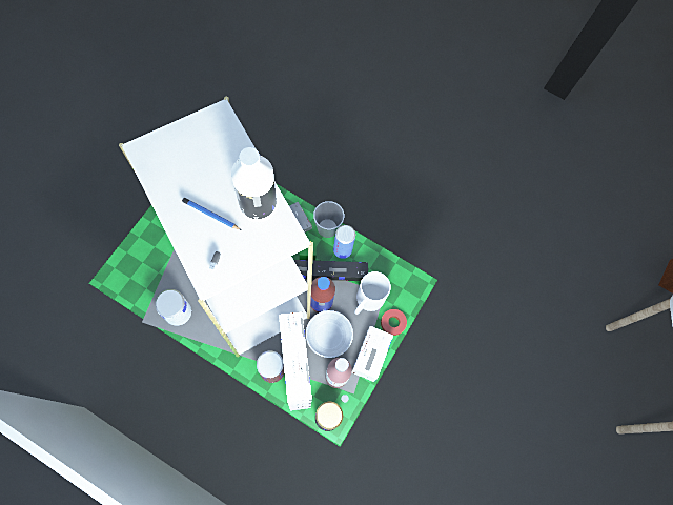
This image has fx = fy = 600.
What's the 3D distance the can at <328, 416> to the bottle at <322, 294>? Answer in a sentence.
The distance of the can at <328, 416> from the bottle at <322, 294> is about 29cm.
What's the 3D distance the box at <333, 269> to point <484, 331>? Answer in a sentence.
The distance of the box at <333, 269> from point <484, 331> is about 90cm.
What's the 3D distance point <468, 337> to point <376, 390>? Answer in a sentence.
The distance of point <468, 337> from point <376, 390> is about 41cm.
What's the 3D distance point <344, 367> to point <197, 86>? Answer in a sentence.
The distance of point <344, 367> from point <197, 86> is about 166cm.
